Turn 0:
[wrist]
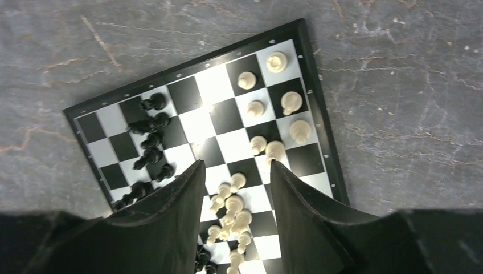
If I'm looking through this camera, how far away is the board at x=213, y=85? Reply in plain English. Around 0.237 meters.
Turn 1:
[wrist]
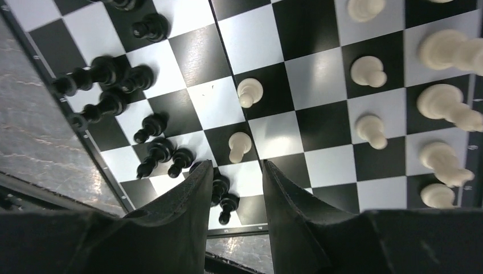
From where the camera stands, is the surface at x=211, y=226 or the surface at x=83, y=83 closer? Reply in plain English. I'd say the surface at x=83, y=83.
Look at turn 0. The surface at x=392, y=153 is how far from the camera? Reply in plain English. I'd say 0.237 meters.
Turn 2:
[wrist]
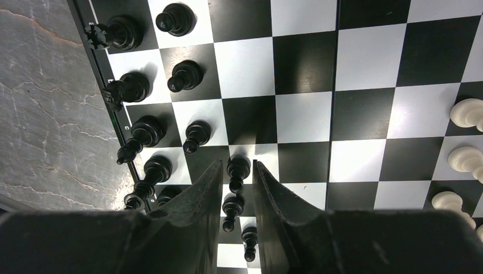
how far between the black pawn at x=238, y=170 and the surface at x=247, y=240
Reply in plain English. Somewhere around 0.069 meters.
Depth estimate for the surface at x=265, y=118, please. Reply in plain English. It's roughly 0.149 meters from the lens.
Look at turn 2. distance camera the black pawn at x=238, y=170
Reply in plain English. Roughly 0.157 meters.
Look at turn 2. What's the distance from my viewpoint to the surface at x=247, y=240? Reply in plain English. About 0.192 meters.
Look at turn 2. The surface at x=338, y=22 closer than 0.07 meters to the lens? No.
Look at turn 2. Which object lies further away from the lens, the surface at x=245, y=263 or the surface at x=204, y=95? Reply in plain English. The surface at x=245, y=263, I'd say.
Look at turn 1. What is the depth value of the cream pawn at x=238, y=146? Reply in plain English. Roughly 0.168 meters.
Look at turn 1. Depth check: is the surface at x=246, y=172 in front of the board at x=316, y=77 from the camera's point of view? No.
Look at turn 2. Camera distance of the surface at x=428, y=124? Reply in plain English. Roughly 0.139 meters.
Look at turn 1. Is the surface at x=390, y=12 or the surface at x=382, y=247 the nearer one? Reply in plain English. Looks like the surface at x=382, y=247.
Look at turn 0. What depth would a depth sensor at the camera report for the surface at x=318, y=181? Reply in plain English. Its depth is about 0.243 meters.
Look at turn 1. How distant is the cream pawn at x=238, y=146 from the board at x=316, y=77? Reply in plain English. I get 0.066 meters.
